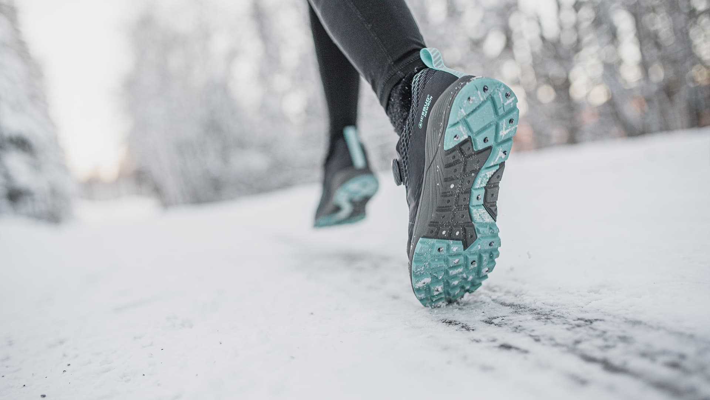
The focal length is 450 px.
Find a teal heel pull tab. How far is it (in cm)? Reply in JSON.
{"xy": [436, 61], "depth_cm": 53.0}
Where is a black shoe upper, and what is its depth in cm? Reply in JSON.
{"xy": [417, 136], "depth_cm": 52.4}
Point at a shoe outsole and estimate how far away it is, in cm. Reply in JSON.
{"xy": [463, 191], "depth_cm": 48.6}
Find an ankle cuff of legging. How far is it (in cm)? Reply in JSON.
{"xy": [399, 75], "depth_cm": 53.7}
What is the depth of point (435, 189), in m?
0.49
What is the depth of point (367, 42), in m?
0.53
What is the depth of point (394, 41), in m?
0.53
